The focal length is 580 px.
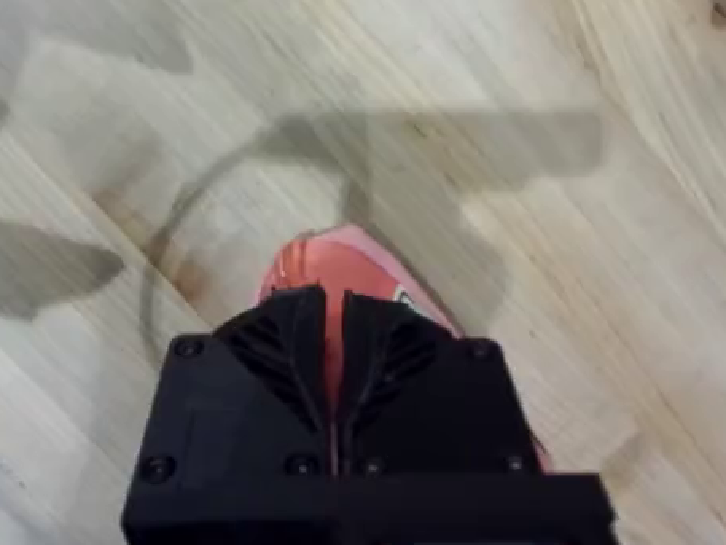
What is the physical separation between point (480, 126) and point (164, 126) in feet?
0.509

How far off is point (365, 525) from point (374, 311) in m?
0.090

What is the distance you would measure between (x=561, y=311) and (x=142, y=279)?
216mm

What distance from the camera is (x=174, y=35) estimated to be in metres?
0.274

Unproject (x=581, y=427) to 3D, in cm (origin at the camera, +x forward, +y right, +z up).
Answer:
(31.8, 11.6, -8.3)

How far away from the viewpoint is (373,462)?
0.131 m

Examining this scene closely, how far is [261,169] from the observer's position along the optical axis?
0.287 meters

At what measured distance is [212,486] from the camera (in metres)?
0.114

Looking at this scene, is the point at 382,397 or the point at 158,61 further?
the point at 158,61

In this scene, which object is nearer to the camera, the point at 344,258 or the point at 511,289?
the point at 344,258

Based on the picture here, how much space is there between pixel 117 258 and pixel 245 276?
6.6 centimetres

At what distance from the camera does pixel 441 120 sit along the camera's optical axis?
0.287 meters

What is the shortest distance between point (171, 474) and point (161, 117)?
0.663ft

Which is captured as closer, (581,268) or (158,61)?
(158,61)

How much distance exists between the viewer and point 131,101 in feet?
0.913

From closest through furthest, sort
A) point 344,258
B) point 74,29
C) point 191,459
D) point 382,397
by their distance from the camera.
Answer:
1. point 191,459
2. point 382,397
3. point 344,258
4. point 74,29

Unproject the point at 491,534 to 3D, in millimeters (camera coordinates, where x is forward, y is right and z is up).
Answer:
(106, 23, -47)

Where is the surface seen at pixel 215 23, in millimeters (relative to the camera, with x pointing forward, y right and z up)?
(274, -71, 120)

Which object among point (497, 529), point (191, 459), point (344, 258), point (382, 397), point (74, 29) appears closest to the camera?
point (497, 529)

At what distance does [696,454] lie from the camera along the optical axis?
0.324 m

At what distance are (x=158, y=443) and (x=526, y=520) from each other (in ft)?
0.267

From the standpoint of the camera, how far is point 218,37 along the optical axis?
0.904 feet

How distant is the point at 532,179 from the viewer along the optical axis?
0.967ft
